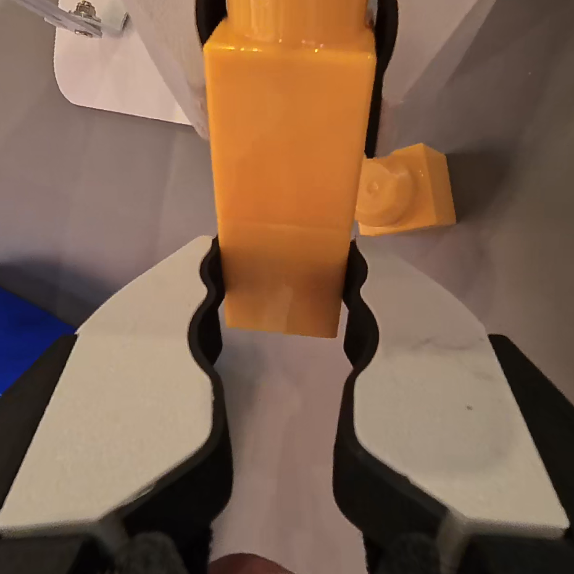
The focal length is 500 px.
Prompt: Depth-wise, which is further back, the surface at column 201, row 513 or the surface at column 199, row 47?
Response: the surface at column 199, row 47

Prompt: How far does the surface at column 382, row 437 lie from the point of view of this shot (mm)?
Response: 73 mm

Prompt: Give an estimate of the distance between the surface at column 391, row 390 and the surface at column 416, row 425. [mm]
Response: 7 mm

